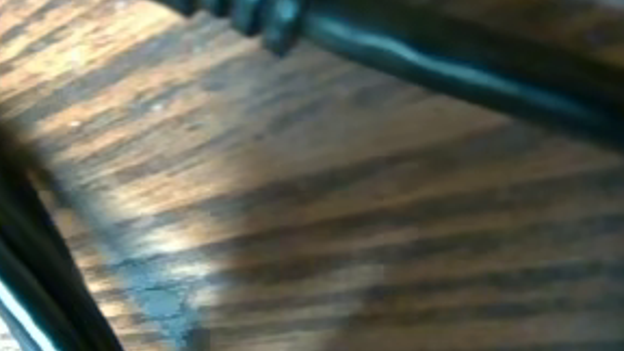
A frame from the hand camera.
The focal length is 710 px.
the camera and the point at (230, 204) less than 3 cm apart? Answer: no
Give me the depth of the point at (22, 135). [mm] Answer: ~77 mm
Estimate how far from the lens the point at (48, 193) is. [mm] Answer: ~80 mm
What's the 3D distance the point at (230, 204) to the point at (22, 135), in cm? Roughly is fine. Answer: ~3 cm
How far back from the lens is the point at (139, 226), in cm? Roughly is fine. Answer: ~8 cm
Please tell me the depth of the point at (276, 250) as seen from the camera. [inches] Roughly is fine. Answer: ~3 in
